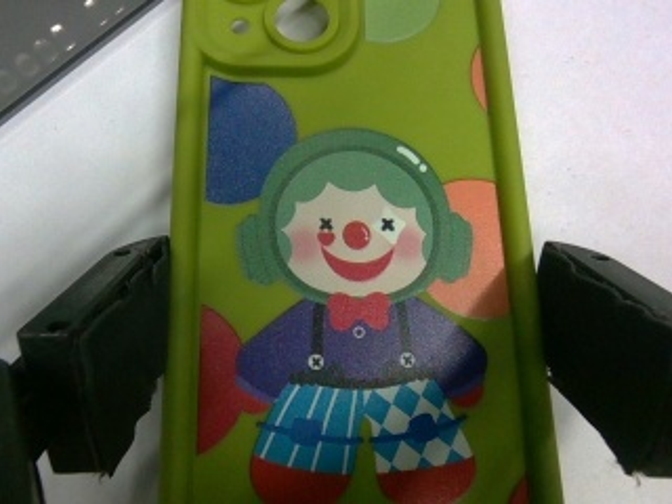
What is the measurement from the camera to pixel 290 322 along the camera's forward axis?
0.274ft

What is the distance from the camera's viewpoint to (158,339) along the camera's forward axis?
0.253 feet

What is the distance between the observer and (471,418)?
0.083m

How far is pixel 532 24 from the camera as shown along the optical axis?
125mm

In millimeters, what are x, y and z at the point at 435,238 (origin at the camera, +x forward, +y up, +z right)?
(89, 3, 19)

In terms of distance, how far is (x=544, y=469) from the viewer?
82mm

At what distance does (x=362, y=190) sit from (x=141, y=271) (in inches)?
1.70

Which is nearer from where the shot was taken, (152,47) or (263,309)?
(263,309)

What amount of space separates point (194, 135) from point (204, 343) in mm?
40

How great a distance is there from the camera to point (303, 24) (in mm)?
99

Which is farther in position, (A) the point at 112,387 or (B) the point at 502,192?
(B) the point at 502,192

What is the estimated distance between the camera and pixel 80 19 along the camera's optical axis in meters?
0.100

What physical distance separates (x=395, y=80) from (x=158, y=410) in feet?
0.269

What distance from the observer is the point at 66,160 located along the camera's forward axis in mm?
104

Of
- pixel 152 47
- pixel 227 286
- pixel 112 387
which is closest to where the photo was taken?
pixel 112 387

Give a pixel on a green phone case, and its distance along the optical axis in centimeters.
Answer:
[349,261], 8.6 centimeters

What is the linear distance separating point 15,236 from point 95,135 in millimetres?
29

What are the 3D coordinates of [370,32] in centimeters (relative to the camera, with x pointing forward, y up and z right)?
(9.8, 4.7, 0.7)
